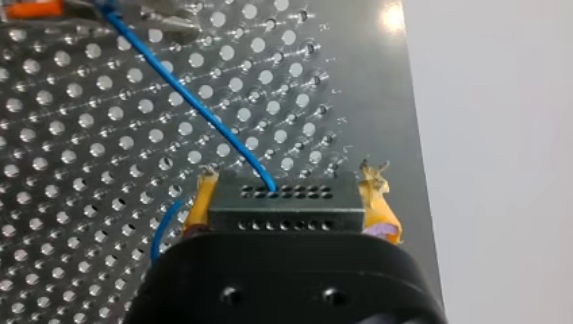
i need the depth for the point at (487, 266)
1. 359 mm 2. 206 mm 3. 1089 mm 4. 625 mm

1. 359 mm

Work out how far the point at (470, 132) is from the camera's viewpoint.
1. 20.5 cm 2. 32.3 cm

2. 32.3 cm

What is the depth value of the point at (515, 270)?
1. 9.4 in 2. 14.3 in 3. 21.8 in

2. 14.3 in

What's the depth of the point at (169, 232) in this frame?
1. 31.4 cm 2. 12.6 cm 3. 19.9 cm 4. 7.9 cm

1. 31.4 cm

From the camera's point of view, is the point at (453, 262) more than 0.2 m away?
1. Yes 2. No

1. Yes

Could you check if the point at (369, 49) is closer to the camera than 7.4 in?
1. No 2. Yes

1. No

